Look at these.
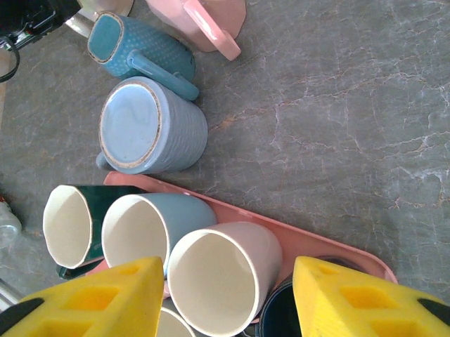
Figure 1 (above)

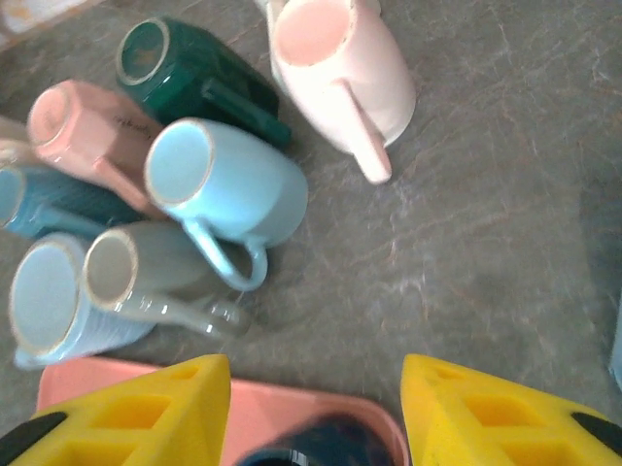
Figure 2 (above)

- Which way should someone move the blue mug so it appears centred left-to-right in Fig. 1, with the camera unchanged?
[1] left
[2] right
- 2
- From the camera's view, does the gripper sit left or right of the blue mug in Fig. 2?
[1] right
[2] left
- 1
